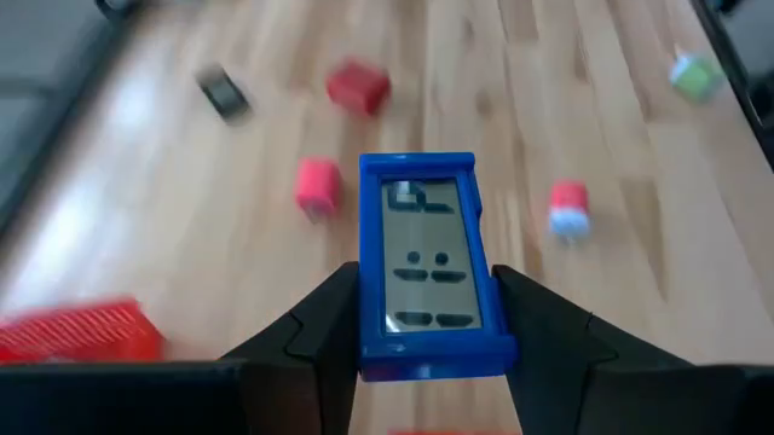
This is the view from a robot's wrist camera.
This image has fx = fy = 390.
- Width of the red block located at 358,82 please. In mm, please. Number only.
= 63
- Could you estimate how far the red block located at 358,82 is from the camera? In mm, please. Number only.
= 417
